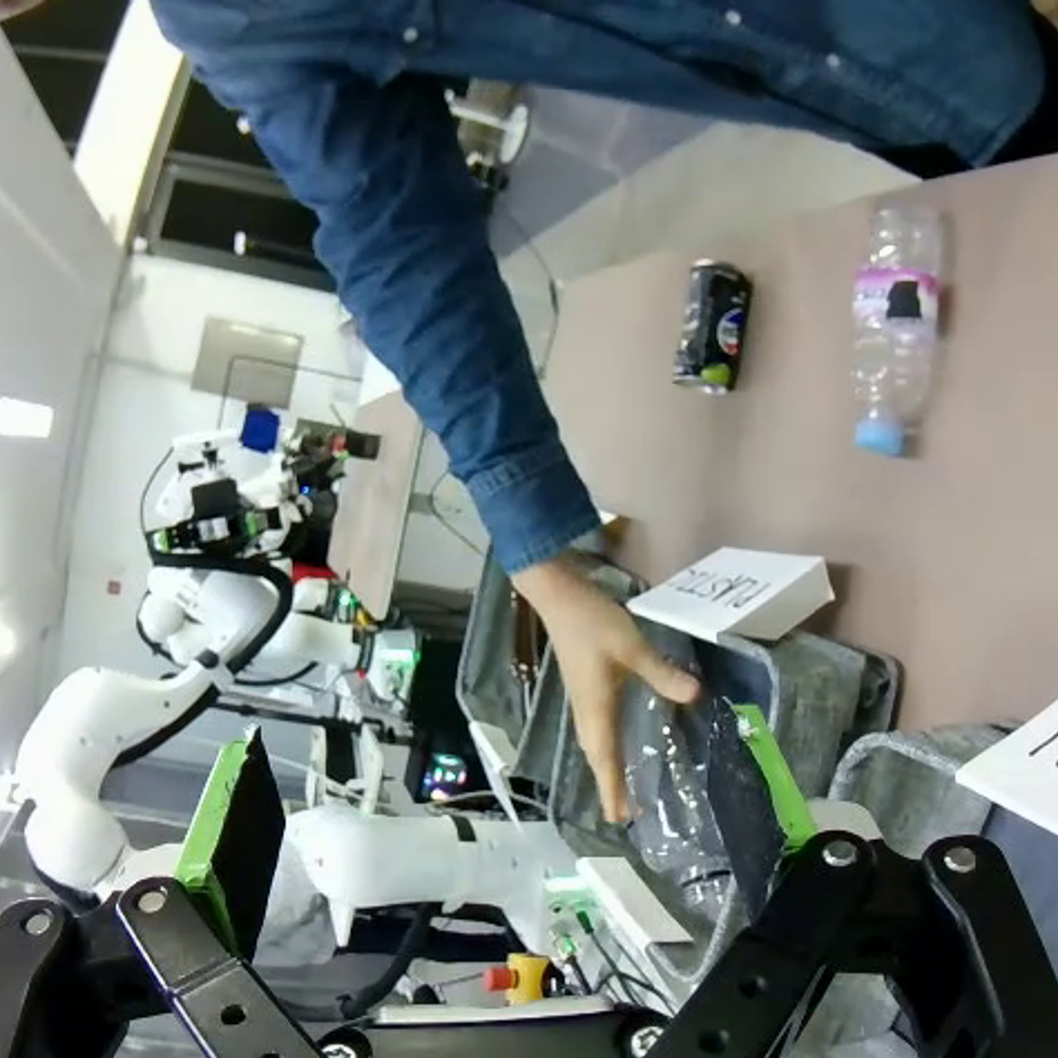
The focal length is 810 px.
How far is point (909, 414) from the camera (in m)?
0.463
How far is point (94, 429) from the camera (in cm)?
456.9
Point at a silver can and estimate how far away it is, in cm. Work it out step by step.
Position in the image: (713, 322)
Edges: (686, 321), (746, 333)
Size in pixels = √((746 − 686)² + (333 − 321)²) = 61 px
Actual size ≈ 5.3 cm
Depth = focal length × actual size / size in pixels = 810 × 5.3 / 61 = 70.4 cm
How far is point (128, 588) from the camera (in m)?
4.784
